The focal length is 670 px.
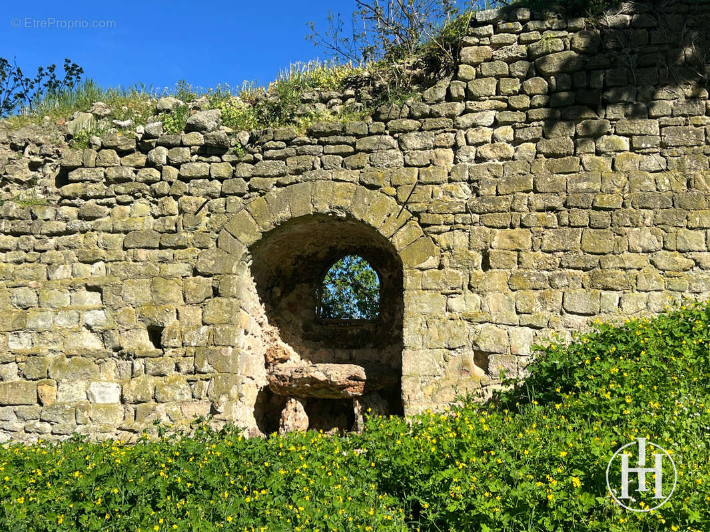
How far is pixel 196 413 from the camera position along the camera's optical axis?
6.49m

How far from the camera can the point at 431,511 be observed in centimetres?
427

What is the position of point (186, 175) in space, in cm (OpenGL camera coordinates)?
(-178, 96, -706)

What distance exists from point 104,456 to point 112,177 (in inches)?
122

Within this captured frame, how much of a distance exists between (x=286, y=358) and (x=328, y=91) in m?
3.11

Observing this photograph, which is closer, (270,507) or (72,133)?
(270,507)

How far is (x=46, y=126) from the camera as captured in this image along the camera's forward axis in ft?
24.7

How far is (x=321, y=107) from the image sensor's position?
732 cm

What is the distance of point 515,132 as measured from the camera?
6621mm

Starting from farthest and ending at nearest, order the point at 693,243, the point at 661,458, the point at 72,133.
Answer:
the point at 72,133, the point at 693,243, the point at 661,458

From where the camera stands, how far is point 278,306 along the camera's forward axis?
26.8ft

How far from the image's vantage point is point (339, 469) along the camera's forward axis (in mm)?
4793

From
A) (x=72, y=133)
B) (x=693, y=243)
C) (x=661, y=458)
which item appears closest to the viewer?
(x=661, y=458)

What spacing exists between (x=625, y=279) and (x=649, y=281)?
212 mm

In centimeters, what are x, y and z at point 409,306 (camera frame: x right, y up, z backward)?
(53, -40, -647)

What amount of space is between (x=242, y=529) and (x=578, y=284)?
3.79 meters

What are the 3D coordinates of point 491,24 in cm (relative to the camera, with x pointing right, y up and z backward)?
(140, 247, -684)

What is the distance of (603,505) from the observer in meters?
3.85

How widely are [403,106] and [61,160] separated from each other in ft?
12.2

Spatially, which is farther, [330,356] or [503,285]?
[330,356]

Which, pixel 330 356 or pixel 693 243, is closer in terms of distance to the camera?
pixel 693 243

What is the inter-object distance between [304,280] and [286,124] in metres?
2.09

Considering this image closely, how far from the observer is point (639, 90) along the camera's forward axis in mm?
6461
